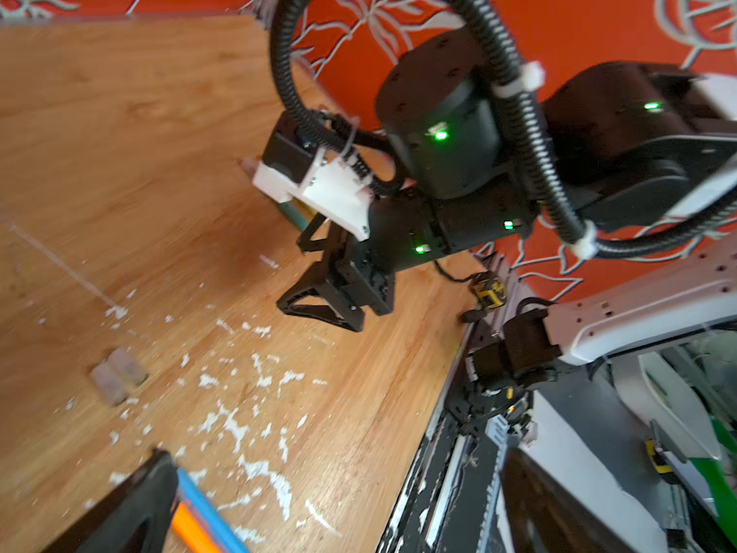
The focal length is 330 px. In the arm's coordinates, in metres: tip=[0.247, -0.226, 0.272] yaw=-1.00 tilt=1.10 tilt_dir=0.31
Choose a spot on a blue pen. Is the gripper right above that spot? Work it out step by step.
Blue pen: at (224, 537)
Where the gripper would land: (200, 495)
Error right in the image ≈ 0.025 m
Error up in the image ≈ -0.028 m
Image right, in the arm's axes = (cos(yaw), sin(yaw)) = (cos(-1.00), sin(-1.00)) = (0.540, -0.841)
Image up, in the arm's axes = (-sin(yaw), cos(yaw)) = (0.841, 0.540)
Move = error right × image right + error up × image up = 0.025 × (0.540, -0.841) + (-0.028) × (0.841, 0.540) = (-0.010, -0.036) m
New position = tip + move = (0.247, -0.226) + (-0.010, -0.036) = (0.237, -0.262) m
Length of the move = √((-0.010)² + (-0.036)²) = 0.037 m
Lined up (within 0.02 m)? 0.037 ≥ 0.02, so no
